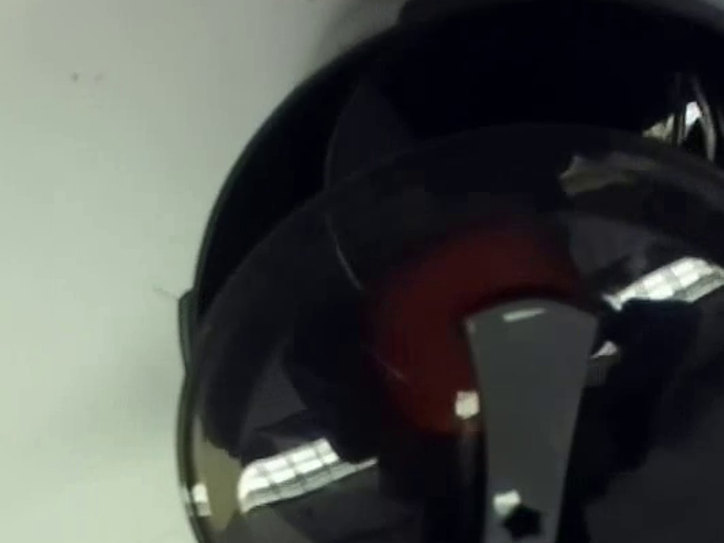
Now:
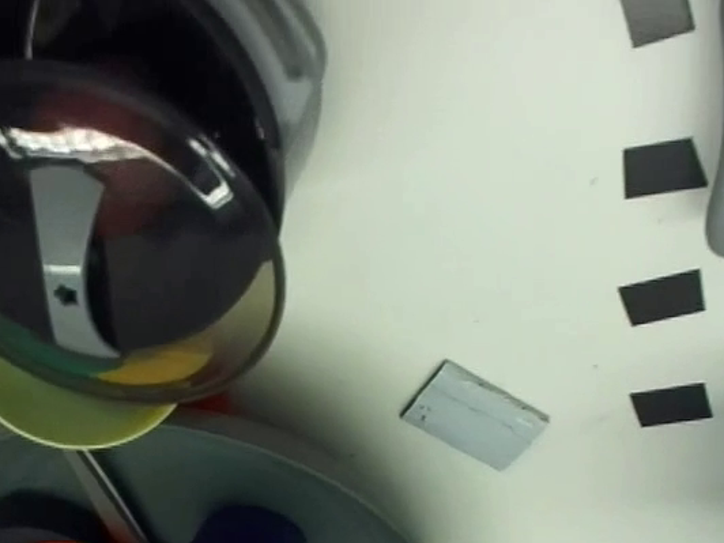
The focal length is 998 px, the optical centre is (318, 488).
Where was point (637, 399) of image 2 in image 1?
out of view
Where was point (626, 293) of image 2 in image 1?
out of view
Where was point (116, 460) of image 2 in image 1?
out of view
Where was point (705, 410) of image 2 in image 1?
out of view
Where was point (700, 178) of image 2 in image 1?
out of view
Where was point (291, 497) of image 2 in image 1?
out of view
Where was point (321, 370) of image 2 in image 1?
out of view
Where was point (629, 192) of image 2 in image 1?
out of view
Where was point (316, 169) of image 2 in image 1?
out of view
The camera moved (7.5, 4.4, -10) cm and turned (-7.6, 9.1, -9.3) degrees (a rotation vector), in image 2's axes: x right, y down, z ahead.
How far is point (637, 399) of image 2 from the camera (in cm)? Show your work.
In image 1: out of view, so can't triangulate
Depth ≈ 39.5 cm
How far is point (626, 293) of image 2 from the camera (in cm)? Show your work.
In image 1: out of view, so can't triangulate
Depth ≈ 36.3 cm
